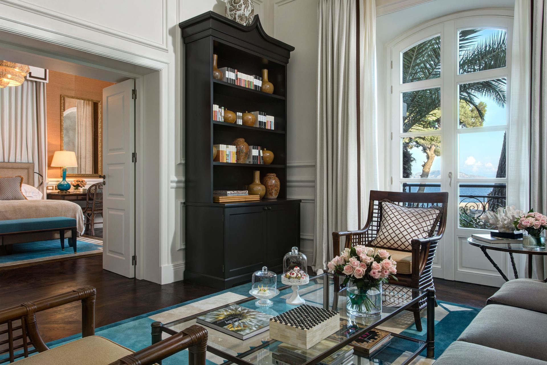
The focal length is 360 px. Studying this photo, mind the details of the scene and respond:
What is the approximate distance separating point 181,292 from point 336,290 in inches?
66.5

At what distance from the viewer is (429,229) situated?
2807 millimetres

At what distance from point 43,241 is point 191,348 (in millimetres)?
6100

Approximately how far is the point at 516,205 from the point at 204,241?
276 cm

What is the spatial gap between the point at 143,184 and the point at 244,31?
1.87 meters

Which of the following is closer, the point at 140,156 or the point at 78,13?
the point at 78,13

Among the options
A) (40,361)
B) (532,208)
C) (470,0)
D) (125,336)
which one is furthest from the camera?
(470,0)

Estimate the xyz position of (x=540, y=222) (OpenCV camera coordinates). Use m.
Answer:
(1.74, 0.26, 2.37)

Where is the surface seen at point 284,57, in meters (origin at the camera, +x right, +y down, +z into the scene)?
(0.13, -1.47, 4.29)

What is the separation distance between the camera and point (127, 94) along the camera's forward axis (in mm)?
3771

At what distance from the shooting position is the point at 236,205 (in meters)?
3.43

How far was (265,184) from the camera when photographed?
4.20m

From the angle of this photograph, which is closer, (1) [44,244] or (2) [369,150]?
(2) [369,150]

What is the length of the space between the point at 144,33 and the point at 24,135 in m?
4.90

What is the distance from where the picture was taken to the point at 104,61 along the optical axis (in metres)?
3.21

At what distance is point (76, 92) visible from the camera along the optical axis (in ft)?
25.0

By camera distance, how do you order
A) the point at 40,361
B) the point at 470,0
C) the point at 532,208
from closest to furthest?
1. the point at 40,361
2. the point at 532,208
3. the point at 470,0

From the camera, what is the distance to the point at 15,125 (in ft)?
22.0

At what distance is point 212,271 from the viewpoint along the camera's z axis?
3.44m

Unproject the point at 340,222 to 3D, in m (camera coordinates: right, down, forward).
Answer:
(0.72, 0.43, 3.87)

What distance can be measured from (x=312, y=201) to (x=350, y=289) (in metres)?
2.50

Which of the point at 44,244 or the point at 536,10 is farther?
the point at 44,244

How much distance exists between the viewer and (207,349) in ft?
4.37
